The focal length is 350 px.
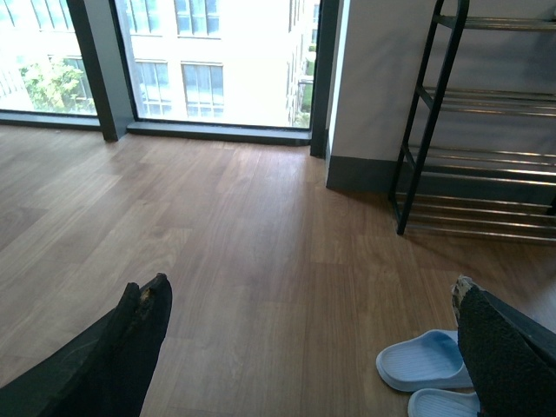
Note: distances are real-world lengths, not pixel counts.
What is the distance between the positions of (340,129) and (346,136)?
0.093 feet

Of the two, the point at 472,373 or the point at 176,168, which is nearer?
the point at 472,373

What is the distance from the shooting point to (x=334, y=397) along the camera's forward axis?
1.892ft

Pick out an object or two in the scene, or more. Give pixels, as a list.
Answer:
- shoe rack [486, 156]
- large window [201, 61]

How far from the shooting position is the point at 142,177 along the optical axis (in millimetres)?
1220

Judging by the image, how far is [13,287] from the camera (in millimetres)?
766

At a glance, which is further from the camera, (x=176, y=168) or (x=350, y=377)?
(x=176, y=168)

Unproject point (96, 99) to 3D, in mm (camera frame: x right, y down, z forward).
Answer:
(-759, -478, 1443)

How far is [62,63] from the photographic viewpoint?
159.6 centimetres

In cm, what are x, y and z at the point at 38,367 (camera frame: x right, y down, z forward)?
(-4.5, 2.9, 6.4)

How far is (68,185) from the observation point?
3.808 ft

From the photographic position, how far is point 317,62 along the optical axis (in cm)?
124.0

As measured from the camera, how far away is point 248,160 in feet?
4.496

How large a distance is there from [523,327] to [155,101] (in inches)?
69.85

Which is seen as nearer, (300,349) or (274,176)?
(300,349)

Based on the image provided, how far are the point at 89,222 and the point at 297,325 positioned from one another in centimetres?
66.8

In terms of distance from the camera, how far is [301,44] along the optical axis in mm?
1418

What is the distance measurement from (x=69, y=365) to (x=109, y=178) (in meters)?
1.285
